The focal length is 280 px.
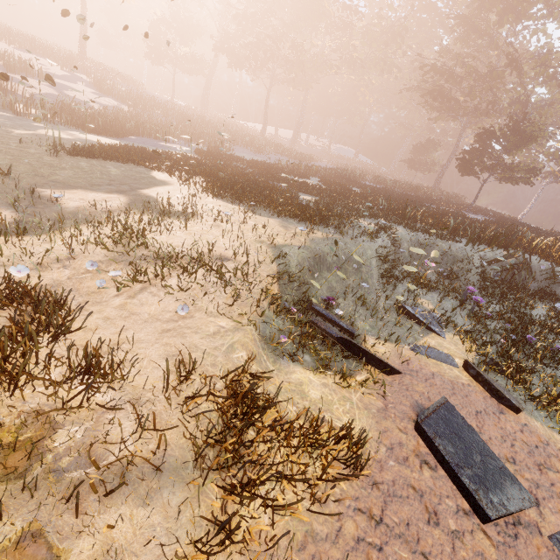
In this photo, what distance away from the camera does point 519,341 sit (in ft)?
25.2

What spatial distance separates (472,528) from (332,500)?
66.7 inches

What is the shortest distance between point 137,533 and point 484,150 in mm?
34453

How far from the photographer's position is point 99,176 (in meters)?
10.3

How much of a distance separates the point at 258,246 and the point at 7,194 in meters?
7.06

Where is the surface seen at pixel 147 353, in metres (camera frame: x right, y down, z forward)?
(-1.99, 1.11, 4.21)

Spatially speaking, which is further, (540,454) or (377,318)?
(377,318)

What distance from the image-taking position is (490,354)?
690 centimetres

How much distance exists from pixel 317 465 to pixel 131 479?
2146 mm

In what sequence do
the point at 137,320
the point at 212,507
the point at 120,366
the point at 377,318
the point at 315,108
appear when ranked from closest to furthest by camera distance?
the point at 212,507 → the point at 120,366 → the point at 137,320 → the point at 377,318 → the point at 315,108

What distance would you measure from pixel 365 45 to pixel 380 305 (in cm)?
5301

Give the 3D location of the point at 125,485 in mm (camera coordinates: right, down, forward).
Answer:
(-1441, 1915, 2613)

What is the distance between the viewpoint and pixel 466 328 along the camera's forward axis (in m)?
7.56

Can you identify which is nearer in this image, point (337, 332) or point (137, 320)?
point (137, 320)

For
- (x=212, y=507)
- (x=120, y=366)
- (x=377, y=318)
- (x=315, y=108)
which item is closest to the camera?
(x=212, y=507)

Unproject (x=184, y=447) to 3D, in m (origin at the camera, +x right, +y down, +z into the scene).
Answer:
(-1.08, 1.90, 3.17)

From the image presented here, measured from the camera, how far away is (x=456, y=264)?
11.7 meters

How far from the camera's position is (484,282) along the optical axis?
1119cm

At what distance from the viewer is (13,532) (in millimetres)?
2238

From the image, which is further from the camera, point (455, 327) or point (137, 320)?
point (455, 327)

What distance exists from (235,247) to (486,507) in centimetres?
631

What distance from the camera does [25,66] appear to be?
942 inches

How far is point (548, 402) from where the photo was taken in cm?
548
